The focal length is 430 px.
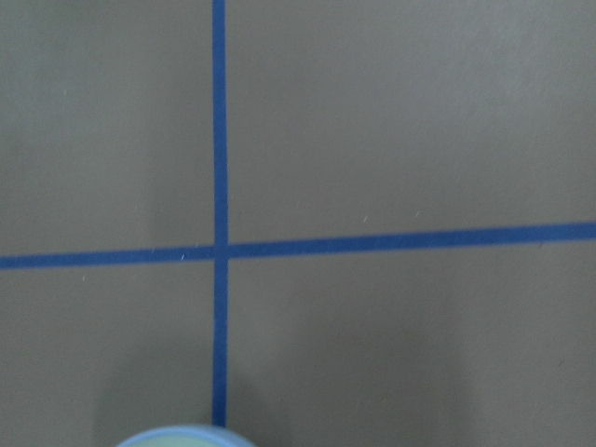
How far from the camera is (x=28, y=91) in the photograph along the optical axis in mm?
351

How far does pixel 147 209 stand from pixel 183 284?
0.205ft

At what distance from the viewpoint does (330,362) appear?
0.270 m

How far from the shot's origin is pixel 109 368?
302 mm

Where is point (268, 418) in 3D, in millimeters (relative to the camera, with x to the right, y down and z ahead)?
(-19, 125, 273)

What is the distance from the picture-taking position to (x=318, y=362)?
27.1 cm

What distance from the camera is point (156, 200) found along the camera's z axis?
12.27 inches

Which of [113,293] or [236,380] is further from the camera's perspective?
[113,293]

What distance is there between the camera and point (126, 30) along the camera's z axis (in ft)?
1.104

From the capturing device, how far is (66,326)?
1.030ft

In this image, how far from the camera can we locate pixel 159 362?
0.294 meters

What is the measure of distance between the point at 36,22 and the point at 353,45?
0.881 feet

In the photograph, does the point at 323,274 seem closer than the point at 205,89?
Yes

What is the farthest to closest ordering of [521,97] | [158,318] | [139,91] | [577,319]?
[139,91], [158,318], [521,97], [577,319]

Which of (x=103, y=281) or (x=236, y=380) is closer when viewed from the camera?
(x=236, y=380)

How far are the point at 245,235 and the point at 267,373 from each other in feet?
0.302

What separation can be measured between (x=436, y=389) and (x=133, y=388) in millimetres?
200

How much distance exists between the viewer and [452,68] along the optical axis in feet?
0.909

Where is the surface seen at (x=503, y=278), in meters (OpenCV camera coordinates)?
(0.121, 0.034, 0.254)

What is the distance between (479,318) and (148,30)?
31.3cm

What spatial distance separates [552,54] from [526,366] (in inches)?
7.44

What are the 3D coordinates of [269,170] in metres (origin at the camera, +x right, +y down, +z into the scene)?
(-0.020, -0.035, 0.295)

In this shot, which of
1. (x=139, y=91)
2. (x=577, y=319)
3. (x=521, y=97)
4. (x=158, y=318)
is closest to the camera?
(x=577, y=319)
